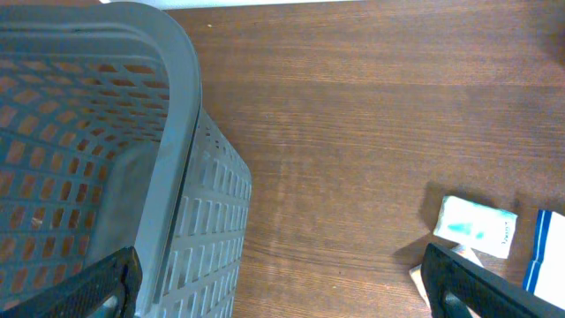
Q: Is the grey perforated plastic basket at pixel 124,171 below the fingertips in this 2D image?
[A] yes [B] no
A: [B] no
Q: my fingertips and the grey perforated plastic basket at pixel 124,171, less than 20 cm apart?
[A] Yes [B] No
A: [B] No
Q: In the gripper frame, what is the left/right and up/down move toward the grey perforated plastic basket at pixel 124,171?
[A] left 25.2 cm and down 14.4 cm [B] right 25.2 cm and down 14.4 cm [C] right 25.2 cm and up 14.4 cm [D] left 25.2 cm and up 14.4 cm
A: [A] left 25.2 cm and down 14.4 cm
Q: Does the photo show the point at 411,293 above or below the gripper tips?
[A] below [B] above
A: [A] below
